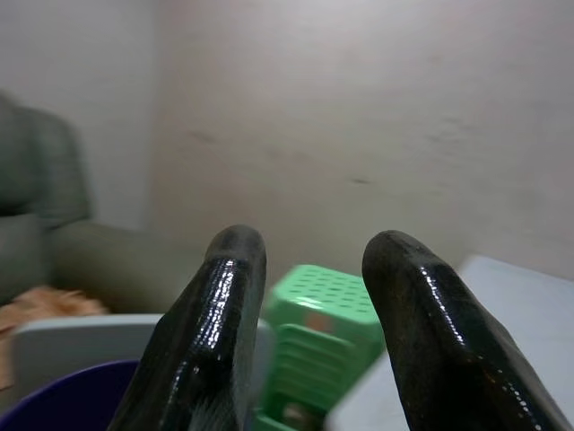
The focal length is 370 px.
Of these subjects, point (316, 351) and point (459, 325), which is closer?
point (459, 325)

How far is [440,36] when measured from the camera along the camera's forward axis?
0.92 metres

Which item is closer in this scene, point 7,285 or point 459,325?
point 459,325

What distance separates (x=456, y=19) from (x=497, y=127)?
0.29 metres

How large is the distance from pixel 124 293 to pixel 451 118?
0.93 meters

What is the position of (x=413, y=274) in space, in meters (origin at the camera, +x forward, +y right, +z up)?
(0.073, 0.025, -0.012)

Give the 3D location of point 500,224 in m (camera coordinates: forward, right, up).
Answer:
(0.902, 0.527, -0.027)

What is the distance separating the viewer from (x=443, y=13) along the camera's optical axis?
2.994 feet

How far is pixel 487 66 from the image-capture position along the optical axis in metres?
0.88

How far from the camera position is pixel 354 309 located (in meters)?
0.84

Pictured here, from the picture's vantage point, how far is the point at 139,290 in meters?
0.86

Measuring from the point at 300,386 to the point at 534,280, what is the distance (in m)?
0.59

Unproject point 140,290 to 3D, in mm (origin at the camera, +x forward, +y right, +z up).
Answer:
(860, -356, -181)

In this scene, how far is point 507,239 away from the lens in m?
0.90

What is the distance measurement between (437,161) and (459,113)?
0.423ft

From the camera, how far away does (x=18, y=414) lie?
0.43 meters

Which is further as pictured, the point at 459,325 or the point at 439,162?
the point at 439,162

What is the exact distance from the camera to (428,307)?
0.218 feet

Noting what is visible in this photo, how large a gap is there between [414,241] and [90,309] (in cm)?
93.2

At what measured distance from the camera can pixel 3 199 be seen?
92.5 cm

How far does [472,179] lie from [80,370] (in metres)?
0.92
